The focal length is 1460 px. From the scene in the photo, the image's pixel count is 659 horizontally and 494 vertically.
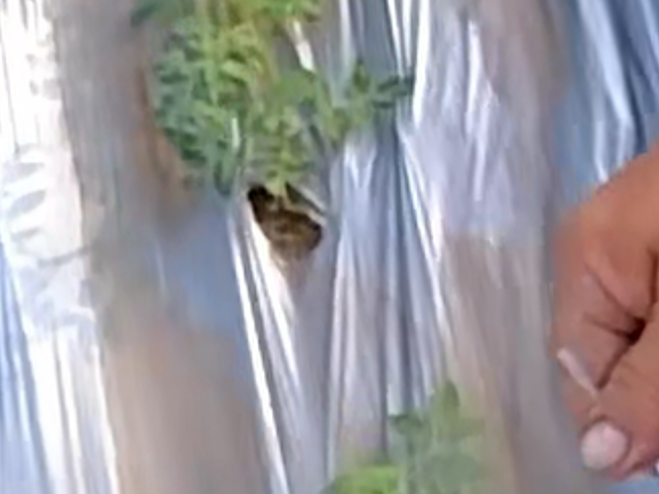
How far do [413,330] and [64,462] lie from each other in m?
0.37

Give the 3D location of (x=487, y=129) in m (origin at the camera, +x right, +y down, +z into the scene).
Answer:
(0.167, -0.125, 1.532)

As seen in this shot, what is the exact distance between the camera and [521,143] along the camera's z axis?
152.1cm

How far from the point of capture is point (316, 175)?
5.023 ft

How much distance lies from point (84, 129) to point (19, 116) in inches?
2.66

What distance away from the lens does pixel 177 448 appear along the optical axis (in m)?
1.46

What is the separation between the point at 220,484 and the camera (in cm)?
144.3

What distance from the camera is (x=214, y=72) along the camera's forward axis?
1307mm

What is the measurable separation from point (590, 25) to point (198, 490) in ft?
2.06

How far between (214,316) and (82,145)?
0.23m

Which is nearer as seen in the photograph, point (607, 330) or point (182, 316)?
point (607, 330)

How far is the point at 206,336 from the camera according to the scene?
4.915ft

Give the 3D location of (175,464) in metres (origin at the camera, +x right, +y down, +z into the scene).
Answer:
(-0.150, 0.215, 1.456)

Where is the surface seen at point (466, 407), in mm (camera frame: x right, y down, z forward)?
(134, 157, 1413)

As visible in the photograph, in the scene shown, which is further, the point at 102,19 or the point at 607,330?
the point at 102,19

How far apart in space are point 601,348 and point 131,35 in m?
1.20

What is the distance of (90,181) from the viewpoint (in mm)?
1536

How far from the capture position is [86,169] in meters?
1.54

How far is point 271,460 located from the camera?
141.6 centimetres

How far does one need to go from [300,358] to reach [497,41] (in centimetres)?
39.9
